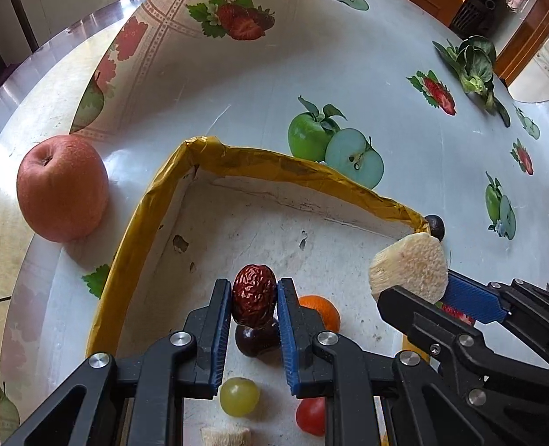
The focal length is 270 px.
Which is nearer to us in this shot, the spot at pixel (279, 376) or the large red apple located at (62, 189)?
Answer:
The large red apple located at (62, 189) is closest.
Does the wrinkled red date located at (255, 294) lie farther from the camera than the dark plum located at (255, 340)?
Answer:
No.
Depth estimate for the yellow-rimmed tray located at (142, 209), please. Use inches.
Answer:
Maybe 5.1 in.
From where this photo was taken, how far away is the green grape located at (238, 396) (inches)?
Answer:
Maybe 5.2 in.
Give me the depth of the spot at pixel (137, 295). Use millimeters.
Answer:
Roughly 144 mm from the viewpoint.
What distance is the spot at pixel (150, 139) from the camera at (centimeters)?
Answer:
Its depth is about 19.4 cm.
